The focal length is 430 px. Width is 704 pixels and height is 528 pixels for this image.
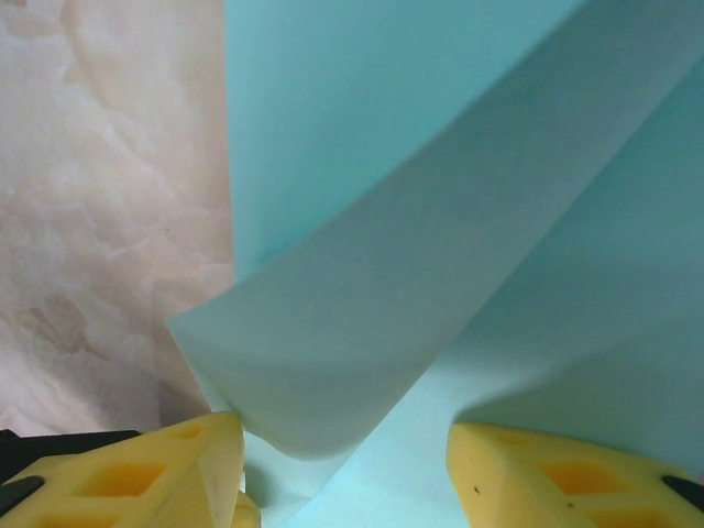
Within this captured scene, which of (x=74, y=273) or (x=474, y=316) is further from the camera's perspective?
(x=74, y=273)

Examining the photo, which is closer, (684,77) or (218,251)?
(684,77)

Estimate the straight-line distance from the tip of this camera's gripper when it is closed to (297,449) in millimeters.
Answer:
19

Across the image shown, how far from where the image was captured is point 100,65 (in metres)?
0.092

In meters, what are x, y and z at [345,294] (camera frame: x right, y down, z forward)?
(-0.001, 0.005, 0.078)

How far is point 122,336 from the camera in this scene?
0.138 m

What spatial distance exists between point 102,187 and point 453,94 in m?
0.093

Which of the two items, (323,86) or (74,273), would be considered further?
(74,273)

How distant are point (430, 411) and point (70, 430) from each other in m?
0.193

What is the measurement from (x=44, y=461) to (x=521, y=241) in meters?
0.126

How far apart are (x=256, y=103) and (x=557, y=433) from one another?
0.260ft

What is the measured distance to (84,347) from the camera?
156 millimetres

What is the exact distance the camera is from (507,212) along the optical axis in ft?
0.200

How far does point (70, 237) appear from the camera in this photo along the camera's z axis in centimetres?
12.8

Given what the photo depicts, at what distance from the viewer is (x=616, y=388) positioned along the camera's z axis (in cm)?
6.7

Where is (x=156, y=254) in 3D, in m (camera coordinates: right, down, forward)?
(-0.050, -0.004, 0.111)

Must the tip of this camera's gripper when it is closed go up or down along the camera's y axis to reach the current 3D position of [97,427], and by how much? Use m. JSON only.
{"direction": "down", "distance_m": 0.032}

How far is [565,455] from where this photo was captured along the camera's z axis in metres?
0.070

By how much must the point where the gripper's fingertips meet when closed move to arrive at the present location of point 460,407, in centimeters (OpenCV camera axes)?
(2.0, -0.9, -1.0)

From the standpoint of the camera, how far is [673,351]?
0.199 ft

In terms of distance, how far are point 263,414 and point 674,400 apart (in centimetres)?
7.8

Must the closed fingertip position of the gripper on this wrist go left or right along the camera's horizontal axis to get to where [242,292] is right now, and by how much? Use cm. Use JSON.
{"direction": "left", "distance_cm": 2.4}

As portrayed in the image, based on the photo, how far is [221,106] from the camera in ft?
0.266

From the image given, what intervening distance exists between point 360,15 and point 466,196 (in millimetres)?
30

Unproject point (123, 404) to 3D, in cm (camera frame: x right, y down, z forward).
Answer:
(-8.5, 5.0, 15.9)

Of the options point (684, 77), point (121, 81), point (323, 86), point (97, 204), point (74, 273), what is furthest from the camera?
point (74, 273)

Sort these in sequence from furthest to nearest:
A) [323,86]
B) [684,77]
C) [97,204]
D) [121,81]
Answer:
[97,204] > [121,81] > [323,86] > [684,77]
